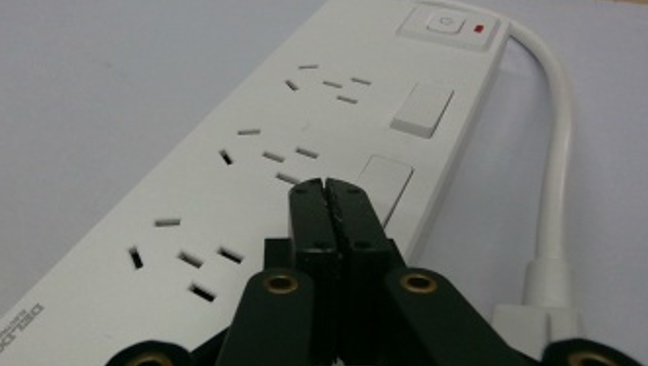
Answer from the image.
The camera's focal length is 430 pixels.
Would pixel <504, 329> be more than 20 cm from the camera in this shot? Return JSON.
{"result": false}
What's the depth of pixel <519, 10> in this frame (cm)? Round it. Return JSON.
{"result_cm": 25}
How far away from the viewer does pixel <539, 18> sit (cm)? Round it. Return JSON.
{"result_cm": 24}
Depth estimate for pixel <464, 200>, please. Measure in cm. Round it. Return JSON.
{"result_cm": 16}
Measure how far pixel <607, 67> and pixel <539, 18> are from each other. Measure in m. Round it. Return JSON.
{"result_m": 0.05}
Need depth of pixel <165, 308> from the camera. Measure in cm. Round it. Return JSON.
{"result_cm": 10}
